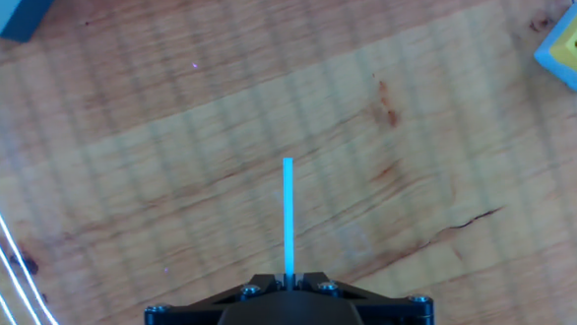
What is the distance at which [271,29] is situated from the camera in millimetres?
481

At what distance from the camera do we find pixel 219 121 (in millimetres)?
492

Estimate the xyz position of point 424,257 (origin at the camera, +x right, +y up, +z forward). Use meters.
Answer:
(0.152, -0.106, 0.496)

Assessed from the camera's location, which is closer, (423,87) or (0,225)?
(423,87)

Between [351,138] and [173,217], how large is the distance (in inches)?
8.57

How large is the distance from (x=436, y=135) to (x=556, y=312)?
24.2 cm

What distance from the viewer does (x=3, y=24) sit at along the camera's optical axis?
44.6 centimetres

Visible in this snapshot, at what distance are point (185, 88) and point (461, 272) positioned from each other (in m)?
0.368

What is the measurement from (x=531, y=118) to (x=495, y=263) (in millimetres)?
163

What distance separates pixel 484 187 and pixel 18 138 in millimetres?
520

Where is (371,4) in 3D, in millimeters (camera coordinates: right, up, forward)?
(88, 168, 475)

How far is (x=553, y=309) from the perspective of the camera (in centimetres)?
49.4

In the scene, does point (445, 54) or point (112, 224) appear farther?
point (112, 224)

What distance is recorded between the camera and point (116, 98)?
494mm

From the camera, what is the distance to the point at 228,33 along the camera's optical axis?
1.586 feet

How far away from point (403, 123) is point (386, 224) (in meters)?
0.113

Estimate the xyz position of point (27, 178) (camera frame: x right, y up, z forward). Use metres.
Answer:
(-0.294, -0.018, 0.505)

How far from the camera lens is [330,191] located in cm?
49.4

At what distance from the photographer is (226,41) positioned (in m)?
0.484

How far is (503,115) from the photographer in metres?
0.479
